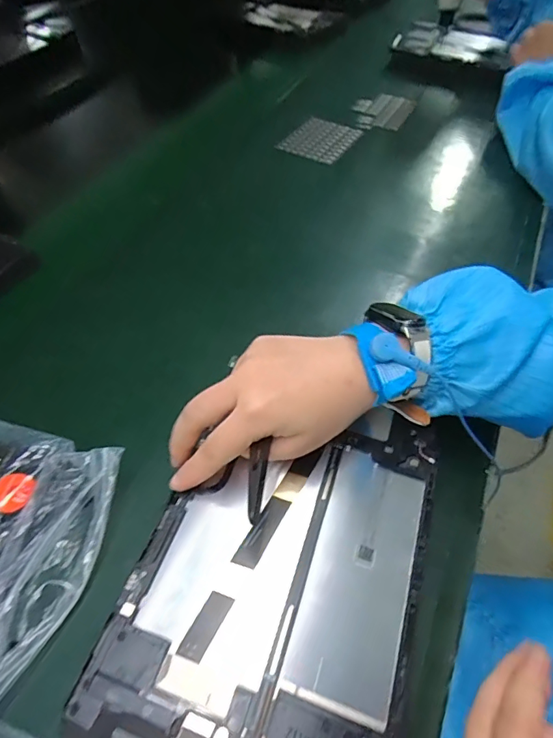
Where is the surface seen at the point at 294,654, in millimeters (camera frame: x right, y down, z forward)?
(9, 142, 227)

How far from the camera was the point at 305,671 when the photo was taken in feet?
0.731

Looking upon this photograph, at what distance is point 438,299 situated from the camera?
11.43 inches

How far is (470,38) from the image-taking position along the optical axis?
0.771 meters

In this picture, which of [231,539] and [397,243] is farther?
[397,243]

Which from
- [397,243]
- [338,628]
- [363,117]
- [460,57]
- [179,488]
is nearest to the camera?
[338,628]

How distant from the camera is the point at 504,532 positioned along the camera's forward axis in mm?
1015

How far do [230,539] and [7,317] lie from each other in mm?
300

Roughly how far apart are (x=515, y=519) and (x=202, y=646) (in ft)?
3.262

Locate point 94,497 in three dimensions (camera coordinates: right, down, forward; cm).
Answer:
(-11.5, 8.1, 28.7)

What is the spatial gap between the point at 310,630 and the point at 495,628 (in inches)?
9.36

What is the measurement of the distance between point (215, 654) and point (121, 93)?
166.3 centimetres

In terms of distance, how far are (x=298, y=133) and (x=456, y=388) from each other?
1.560 feet

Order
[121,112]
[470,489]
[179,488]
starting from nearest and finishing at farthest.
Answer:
[179,488] → [470,489] → [121,112]

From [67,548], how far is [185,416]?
0.112 m

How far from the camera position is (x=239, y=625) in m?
0.233

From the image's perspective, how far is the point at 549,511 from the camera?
1.005 meters

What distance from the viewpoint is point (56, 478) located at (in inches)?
11.31

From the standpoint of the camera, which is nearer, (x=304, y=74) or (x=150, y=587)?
(x=150, y=587)

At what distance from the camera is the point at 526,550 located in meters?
0.995

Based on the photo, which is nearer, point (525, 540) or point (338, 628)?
point (338, 628)

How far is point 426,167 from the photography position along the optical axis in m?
0.564

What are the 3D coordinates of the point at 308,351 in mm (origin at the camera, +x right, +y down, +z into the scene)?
(18, -10, 267)
